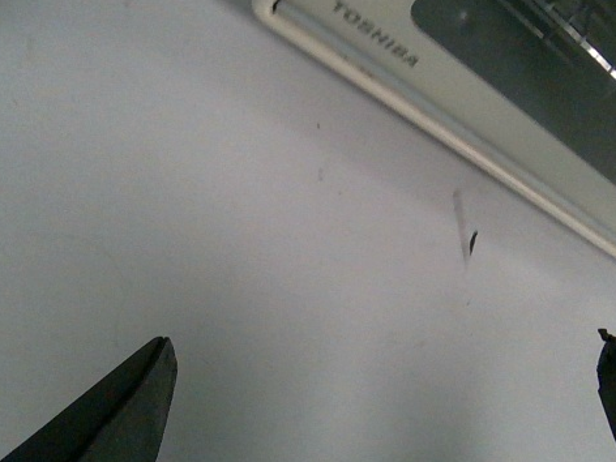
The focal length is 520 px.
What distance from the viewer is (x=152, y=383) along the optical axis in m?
0.089

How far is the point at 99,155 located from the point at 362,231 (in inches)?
4.55

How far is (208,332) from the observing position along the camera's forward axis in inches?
7.76

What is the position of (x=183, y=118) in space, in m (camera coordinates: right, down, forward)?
(-0.048, -0.044, 0.204)

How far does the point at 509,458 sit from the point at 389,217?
0.482 feet

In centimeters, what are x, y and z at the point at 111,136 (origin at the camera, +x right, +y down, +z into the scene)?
(-7.0, -3.4, 18.9)

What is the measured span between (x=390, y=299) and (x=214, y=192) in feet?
0.319

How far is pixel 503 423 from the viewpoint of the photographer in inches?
10.75

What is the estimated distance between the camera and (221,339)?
0.653 ft

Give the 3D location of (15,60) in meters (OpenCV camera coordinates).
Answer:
(-0.098, -0.057, 0.177)

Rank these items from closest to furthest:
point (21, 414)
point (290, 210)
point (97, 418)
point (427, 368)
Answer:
point (97, 418) → point (21, 414) → point (290, 210) → point (427, 368)

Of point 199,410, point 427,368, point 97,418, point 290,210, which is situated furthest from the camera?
point 427,368

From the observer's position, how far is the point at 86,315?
0.176 meters

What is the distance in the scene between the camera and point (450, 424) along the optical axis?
0.254 m

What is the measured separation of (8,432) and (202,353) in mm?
64

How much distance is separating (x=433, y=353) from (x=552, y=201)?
0.330ft

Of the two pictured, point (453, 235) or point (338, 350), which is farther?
point (453, 235)

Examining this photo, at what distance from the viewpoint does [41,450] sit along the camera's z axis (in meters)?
0.071

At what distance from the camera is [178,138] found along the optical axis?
0.201 metres

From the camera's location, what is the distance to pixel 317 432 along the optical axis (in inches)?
8.49

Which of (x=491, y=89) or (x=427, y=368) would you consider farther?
(x=427, y=368)

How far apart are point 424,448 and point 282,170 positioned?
14.6 centimetres

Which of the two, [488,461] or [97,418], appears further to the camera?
[488,461]
